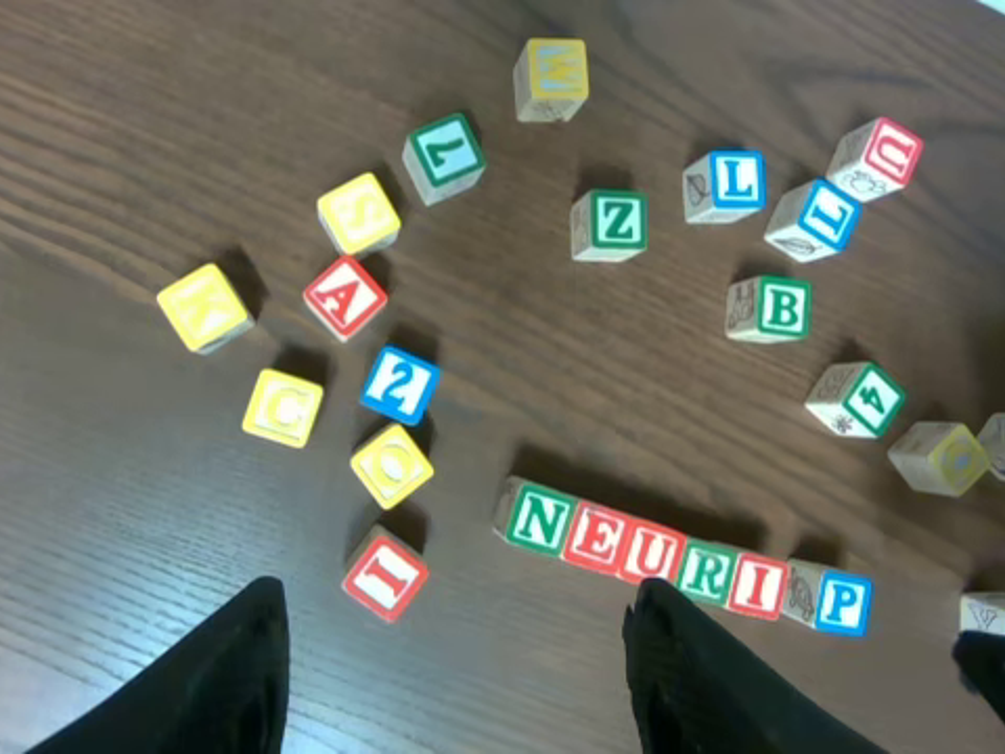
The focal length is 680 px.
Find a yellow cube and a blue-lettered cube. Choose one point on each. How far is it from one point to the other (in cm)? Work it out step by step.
Yellow cube: at (390, 463), depth ≈ 31.8 cm
Blue-lettered cube: at (817, 212), depth ≈ 35.8 cm
Offset in the image plane ≈ 25.6 cm
Depth offset = 35.8 − 31.8 = 4.0 cm
Distance = √(offset in the image plane² + depth offset²) = √(25.6² + 4.0²) = 25.9 cm
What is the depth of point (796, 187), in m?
0.390
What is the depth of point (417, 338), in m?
0.352
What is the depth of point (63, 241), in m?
0.326
